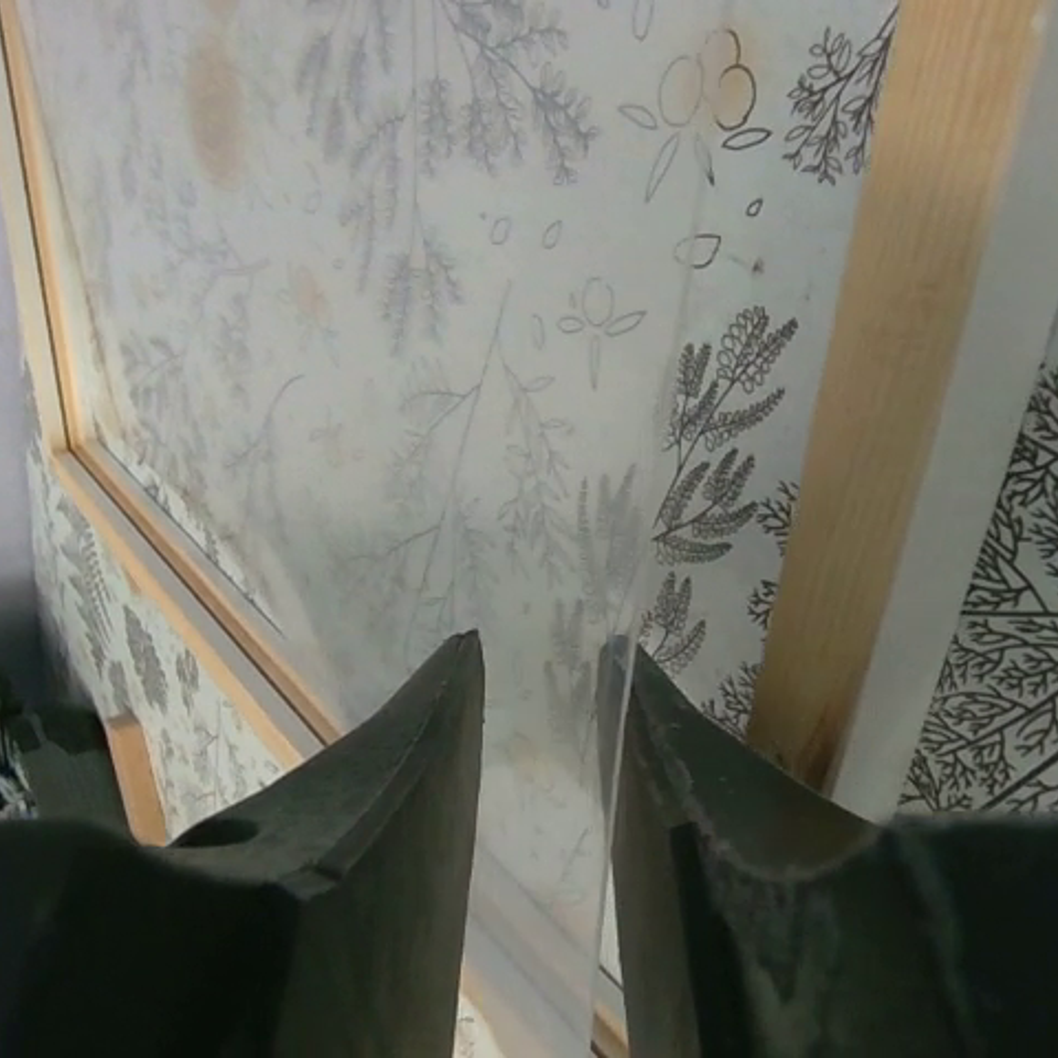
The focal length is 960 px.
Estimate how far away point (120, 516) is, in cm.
39.2
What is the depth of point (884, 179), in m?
0.104
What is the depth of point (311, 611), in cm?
29.6
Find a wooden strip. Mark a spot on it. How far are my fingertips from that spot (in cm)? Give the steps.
Where the fingertips would meet: at (539, 657), depth ≈ 14.9 cm
Wooden strip: at (966, 45), depth ≈ 9.4 cm
Forward = object depth - fingertip depth = 9.4 - 14.9 = -5.5 cm
Right of the fingertips ≈ 4.3 cm
Down from the fingertips ≈ -6.7 cm
Total distance = √(forward² + right² + down²) = √((-5.5)² + 4.3² + (-6.7)²) = 9.7 cm
